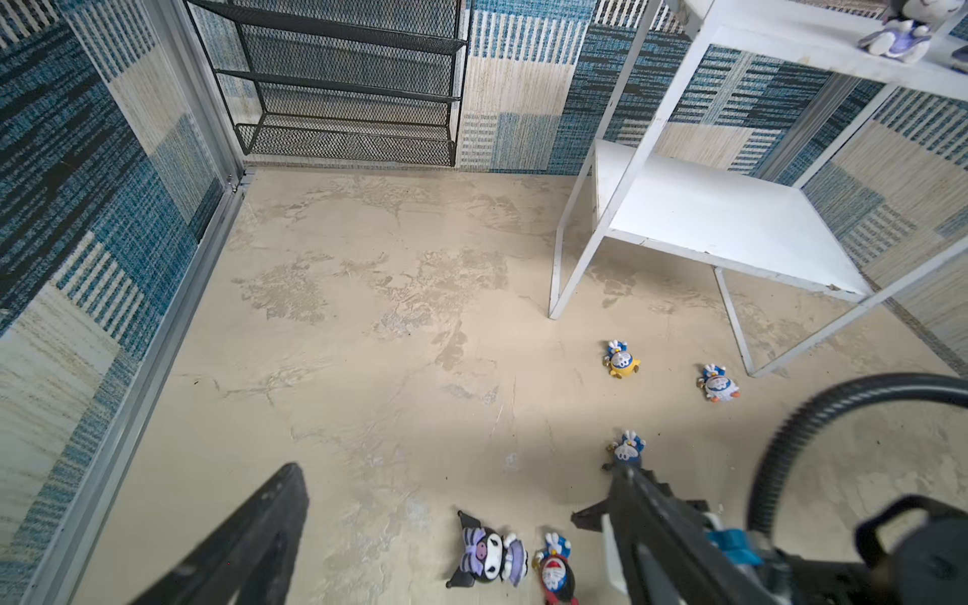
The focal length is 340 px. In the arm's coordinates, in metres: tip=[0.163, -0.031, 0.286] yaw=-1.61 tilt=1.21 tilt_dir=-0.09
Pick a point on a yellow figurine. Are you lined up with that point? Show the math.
Yellow figurine: at (623, 364)
Where the gripper would land if lowered straight down: (423, 579)
Offset right in the picture ≈ 0.236 m
Offset up in the picture ≈ 0.196 m
Picture right, in the arm's axes = (cos(yaw), sin(yaw)) = (cos(-1.61), sin(-1.61)) = (-0.039, -0.999)
Picture up, in the arm's axes = (-sin(yaw), cos(yaw)) = (0.999, -0.039)
Move = offset right × picture right + offset up × picture up = 0.236 × (-0.039, -0.999) + 0.196 × (0.999, -0.039) = (0.187, -0.243) m
New position = tip + move = (0.163, -0.031) + (0.187, -0.243) = (0.350, -0.274) m
Length of the move = √(0.187² + (-0.243)²) = 0.307 m
Lined up (within 0.02 m)? 0.307 ≥ 0.02, so no
